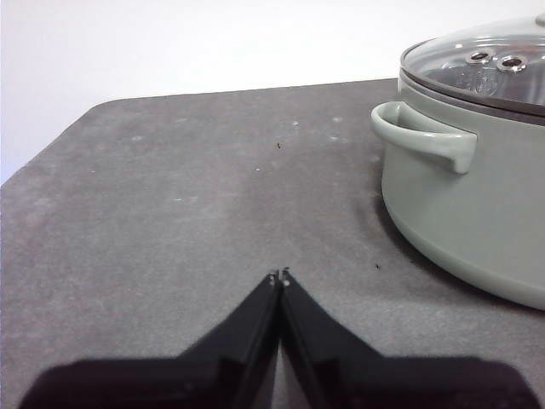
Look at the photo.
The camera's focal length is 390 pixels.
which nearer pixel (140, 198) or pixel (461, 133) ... pixel (461, 133)
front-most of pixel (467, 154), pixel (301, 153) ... pixel (467, 154)
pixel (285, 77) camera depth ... 0.76 m
